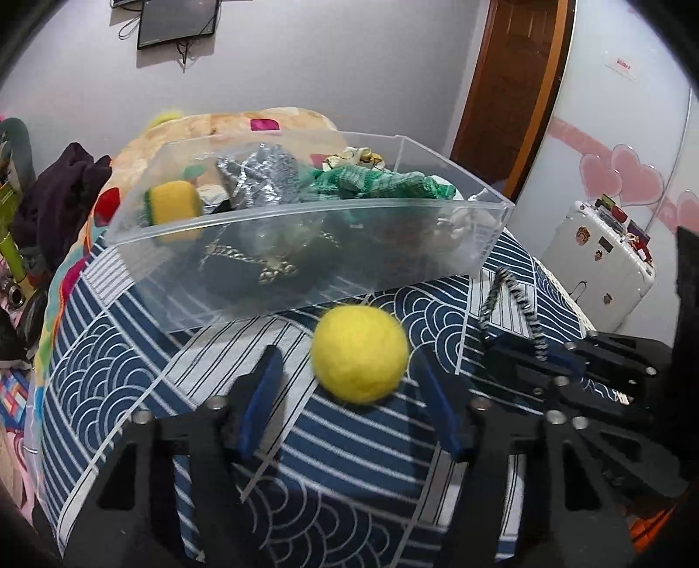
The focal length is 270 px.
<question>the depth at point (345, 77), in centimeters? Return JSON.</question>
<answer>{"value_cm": 128.0}</answer>
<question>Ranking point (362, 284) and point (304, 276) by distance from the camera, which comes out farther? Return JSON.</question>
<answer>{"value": "point (362, 284)"}</answer>
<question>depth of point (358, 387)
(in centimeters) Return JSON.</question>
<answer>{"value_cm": 11.1}</answer>
